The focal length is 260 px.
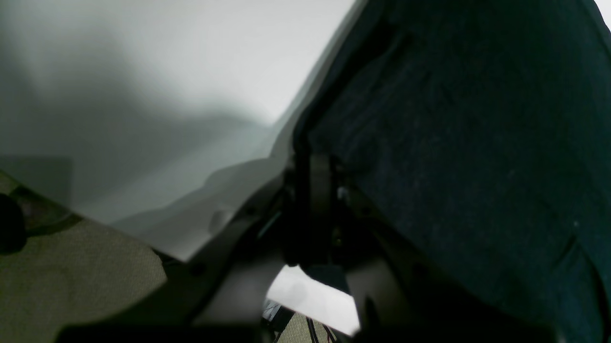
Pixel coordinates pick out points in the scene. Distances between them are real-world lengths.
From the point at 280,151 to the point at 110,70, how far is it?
8.7cm

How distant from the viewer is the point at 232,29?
13.2 centimetres

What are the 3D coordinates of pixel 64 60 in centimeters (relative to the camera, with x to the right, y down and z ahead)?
(-11.0, -5.1, 11.3)

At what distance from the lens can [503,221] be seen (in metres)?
0.188

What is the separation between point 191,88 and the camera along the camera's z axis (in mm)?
129

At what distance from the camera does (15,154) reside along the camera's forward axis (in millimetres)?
111

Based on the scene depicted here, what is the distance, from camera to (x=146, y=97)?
124mm

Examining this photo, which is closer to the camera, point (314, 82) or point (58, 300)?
point (314, 82)

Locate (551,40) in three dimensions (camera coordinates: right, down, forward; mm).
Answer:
(185, -103, 195)

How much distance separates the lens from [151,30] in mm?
121

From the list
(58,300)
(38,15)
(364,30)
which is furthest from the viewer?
(58,300)

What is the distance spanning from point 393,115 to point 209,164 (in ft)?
0.348

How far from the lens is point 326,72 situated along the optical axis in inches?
5.79

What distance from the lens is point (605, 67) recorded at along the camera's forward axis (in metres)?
0.211

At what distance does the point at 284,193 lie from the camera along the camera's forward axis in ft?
0.310

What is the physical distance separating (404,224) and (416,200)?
16 mm

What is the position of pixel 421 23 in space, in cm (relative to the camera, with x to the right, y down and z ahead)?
(7.0, -9.6, 16.4)

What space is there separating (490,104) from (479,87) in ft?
0.049

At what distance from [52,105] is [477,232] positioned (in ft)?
0.790

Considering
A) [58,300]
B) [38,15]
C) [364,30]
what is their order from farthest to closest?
[58,300]
[364,30]
[38,15]

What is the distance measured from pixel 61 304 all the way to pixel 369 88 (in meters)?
0.957

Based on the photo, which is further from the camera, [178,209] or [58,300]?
[58,300]

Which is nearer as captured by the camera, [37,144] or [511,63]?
[37,144]
